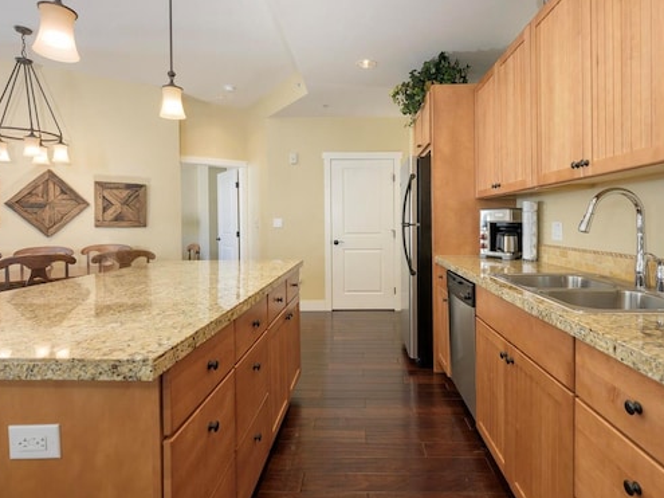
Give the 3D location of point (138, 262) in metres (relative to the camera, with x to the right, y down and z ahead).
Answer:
(-2.22, 0.15, 4.65)

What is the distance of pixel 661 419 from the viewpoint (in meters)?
0.71

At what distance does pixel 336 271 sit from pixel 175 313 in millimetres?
3964

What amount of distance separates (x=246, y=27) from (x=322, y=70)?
27.8 inches

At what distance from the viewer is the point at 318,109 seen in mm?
4616

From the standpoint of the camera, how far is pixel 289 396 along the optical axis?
7.40 ft

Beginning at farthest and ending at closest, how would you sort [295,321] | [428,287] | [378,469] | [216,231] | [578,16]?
[216,231]
[428,287]
[295,321]
[378,469]
[578,16]

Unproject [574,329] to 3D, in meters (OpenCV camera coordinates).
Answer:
(0.65, 0.21, 0.96)

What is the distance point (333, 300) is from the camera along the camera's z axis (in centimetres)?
509

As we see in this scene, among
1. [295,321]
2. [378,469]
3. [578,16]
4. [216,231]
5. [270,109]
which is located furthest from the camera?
[216,231]

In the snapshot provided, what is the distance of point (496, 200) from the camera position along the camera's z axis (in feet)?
9.13

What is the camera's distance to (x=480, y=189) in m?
2.65

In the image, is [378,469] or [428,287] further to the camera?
[428,287]

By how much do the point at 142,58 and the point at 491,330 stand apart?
4.03 meters

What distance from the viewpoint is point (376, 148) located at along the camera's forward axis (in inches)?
195

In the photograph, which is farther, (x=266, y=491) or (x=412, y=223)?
(x=412, y=223)

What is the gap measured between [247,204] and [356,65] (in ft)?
8.94

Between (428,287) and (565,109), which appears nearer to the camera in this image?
(565,109)

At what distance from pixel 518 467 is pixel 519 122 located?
5.53ft

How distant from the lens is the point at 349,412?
231 cm

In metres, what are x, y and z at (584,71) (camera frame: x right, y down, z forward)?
(1.02, -0.72, 1.43)

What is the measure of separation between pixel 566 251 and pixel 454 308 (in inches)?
28.7

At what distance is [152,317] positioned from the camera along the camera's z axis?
1.13m
